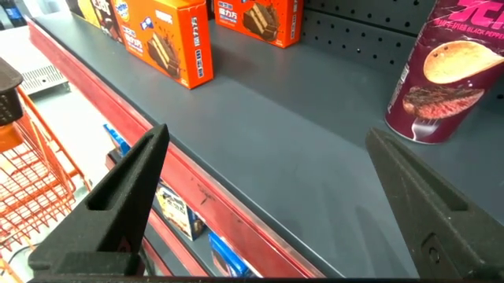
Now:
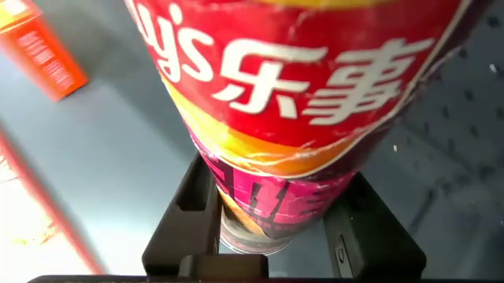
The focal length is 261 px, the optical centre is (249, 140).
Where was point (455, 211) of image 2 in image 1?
out of view
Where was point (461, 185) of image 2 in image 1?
out of view
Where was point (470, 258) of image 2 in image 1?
out of view
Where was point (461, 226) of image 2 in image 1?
out of view
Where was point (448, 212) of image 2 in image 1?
out of view
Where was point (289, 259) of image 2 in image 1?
[465, 182]
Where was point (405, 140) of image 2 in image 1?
out of view
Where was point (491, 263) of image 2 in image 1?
out of view
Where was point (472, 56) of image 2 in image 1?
out of view
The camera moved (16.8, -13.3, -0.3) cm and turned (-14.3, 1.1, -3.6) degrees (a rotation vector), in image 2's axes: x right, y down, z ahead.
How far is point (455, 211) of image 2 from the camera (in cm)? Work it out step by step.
Same point in image 1: out of view, so can't triangulate
Estimated depth ≈ 30.4 cm
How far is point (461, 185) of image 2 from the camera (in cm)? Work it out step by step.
Same point in image 1: out of view, so can't triangulate
Estimated depth ≈ 27.6 cm
